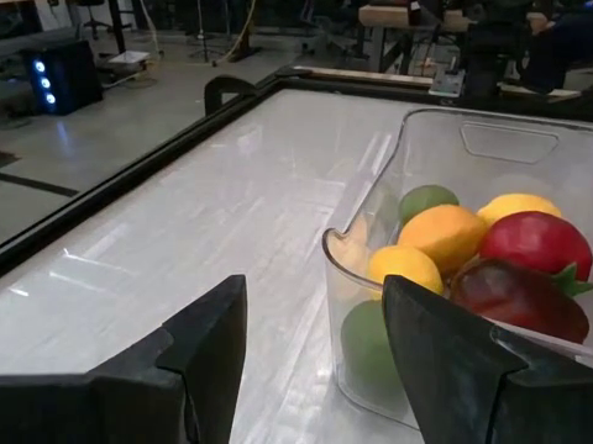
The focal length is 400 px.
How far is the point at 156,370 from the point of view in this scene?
0.058 meters

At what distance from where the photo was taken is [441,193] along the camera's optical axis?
0.361 meters

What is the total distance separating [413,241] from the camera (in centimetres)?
32.1

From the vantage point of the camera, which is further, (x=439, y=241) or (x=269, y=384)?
(x=439, y=241)

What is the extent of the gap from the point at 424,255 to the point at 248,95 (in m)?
0.522

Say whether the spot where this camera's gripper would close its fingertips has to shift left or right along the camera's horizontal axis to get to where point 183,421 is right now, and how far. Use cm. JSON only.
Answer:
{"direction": "left", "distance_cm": 2.1}

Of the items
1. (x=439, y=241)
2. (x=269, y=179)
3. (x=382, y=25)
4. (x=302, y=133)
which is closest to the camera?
(x=439, y=241)

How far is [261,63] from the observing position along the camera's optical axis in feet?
14.377

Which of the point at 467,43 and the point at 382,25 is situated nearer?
the point at 467,43

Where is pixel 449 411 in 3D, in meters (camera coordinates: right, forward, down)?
(0.028, 0.074, 0.035)

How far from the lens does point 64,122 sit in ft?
9.607

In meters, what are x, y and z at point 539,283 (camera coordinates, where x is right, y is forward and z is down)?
(0.140, 0.235, 0.035)

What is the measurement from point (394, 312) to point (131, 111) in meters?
3.460

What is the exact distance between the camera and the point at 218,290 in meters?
0.094

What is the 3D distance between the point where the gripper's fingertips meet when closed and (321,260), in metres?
0.252

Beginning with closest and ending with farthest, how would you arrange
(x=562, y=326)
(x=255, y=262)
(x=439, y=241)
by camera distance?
(x=562, y=326), (x=439, y=241), (x=255, y=262)

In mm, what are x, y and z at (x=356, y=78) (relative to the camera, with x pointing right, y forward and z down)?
(121, 824, -294)

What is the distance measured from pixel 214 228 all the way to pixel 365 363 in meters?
0.224

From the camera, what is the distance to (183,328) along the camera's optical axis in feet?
0.238

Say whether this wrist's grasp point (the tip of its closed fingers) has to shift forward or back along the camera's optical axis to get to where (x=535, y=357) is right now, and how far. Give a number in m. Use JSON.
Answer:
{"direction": "back", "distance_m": 0.046}

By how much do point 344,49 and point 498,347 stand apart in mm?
5212

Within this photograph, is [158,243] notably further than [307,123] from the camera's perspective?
No

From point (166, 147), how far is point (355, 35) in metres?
4.720

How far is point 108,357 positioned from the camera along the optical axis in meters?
0.274

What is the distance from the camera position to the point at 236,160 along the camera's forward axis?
52.8cm

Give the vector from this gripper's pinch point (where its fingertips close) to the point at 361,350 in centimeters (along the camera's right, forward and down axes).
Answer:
(3.1, 11.6, 5.2)

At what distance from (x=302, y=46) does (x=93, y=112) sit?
2.883 meters
